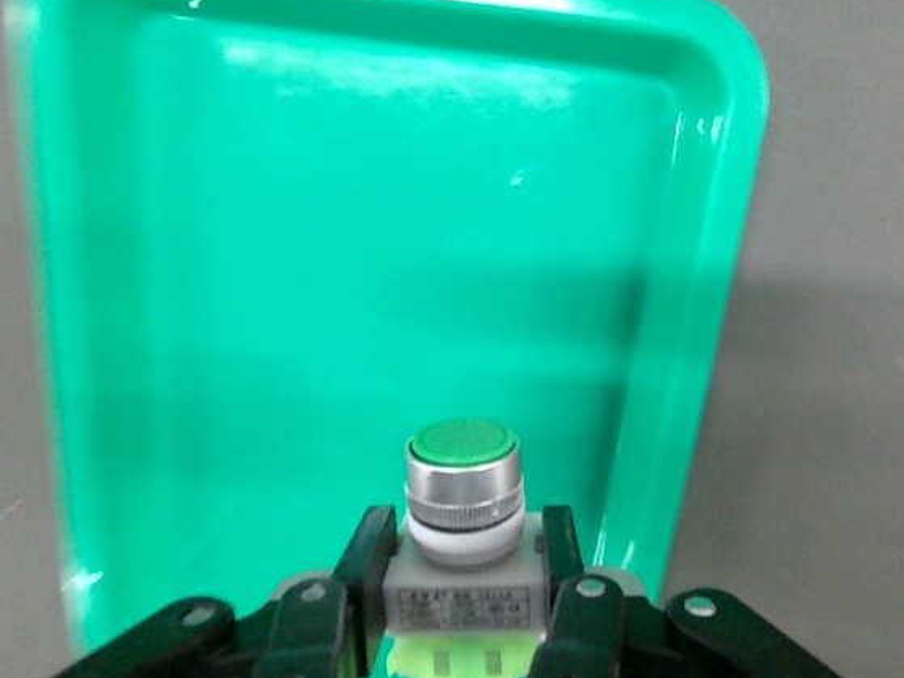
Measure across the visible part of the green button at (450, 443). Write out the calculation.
Physical size ≈ 2.5 cm
Edges: (411, 443), (516, 443)
Size in the image = 516 - 411 = 105 px
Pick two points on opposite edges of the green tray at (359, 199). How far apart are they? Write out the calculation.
Physical size ≈ 26.9 cm
Edges: (41, 295), (742, 229)
Size in the image = sqrt((742 - 41)^2 + (295 - 229)^2) = 704 px
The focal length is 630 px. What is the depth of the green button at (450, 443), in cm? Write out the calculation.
Distance = focal length * physical size / size in the image = 630 * 2.5 / 105 = 15.0 cm
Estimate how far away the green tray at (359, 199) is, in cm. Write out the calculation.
Distance = focal length * physical size / size in the image = 630 * 26.9 / 704 = 24.1 cm
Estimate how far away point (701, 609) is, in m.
0.108
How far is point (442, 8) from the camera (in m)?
0.213
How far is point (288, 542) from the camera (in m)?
0.302
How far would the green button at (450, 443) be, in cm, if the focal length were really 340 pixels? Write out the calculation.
Distance = focal length * physical size / size in the image = 340 * 2.5 / 105 = 8.1 cm
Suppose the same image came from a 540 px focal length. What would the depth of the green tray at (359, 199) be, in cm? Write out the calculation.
Distance = focal length * physical size / size in the image = 540 * 26.9 / 704 = 20.6 cm
